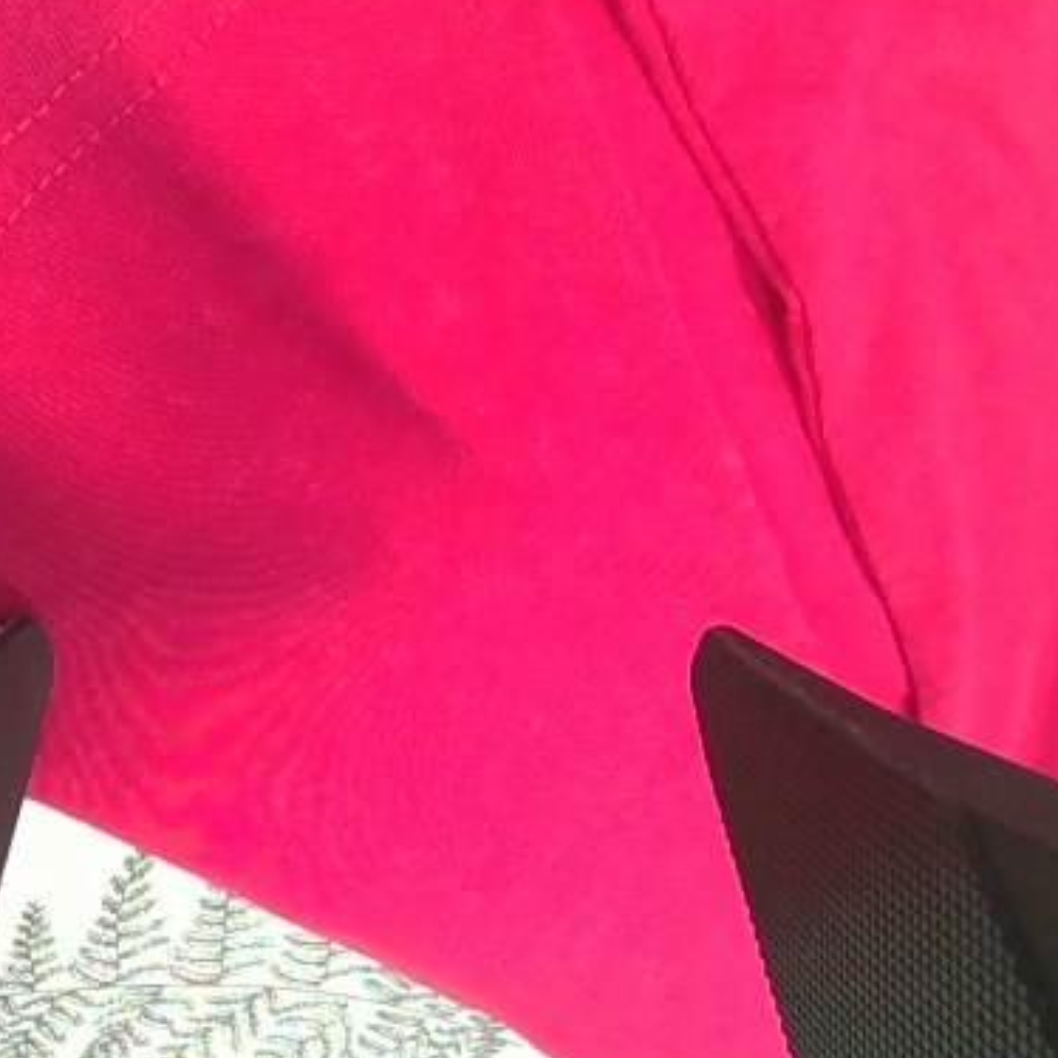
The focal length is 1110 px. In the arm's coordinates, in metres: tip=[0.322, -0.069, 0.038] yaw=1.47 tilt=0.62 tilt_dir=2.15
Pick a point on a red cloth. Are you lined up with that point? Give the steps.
Red cloth: at (388, 278)
Spot straight below the gripper: (288, 572)
Offset right in the image ≈ 0.016 m
Offset up in the image ≈ 0.043 m
Image right, in the arm's axes = (cos(yaw), sin(yaw)) = (cos(1.47), sin(1.47)) = (0.101, 0.995)
Image up, in the arm's axes = (-sin(yaw), cos(yaw)) = (-0.995, 0.101)
Move = offset right · image right + offset up · image up = 0.016 · (0.101, 0.995) + 0.043 · (-0.995, 0.101) = (-0.041, 0.020) m
Goal = tip + move = (0.322, -0.069) + (-0.041, 0.020) = (0.281, -0.049) m
Distance to move = √((-0.041)² + 0.020²) = 0.046 m
Lined up (within 0.02 m)? 0.046 ≥ 0.02, so no
